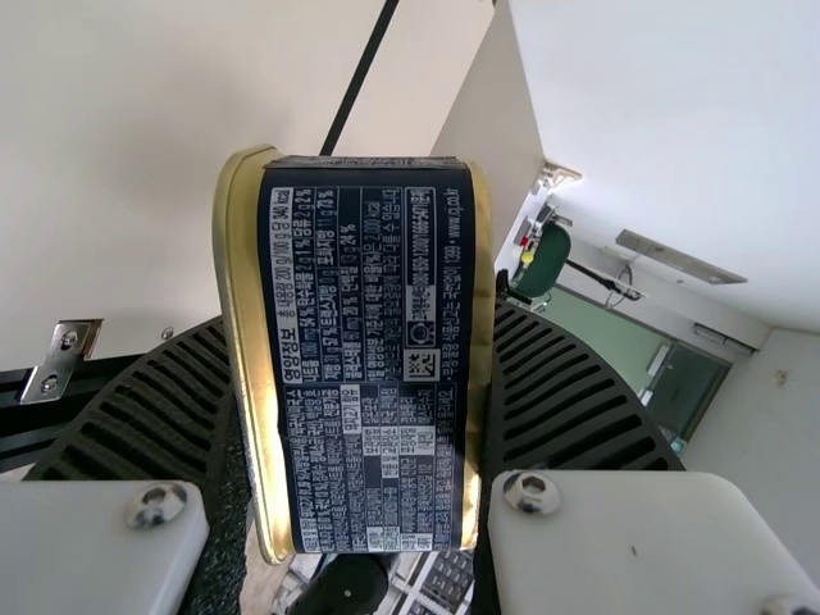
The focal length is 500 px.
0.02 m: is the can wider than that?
yes
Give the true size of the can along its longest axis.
0.084 m
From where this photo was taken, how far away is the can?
0.094 m
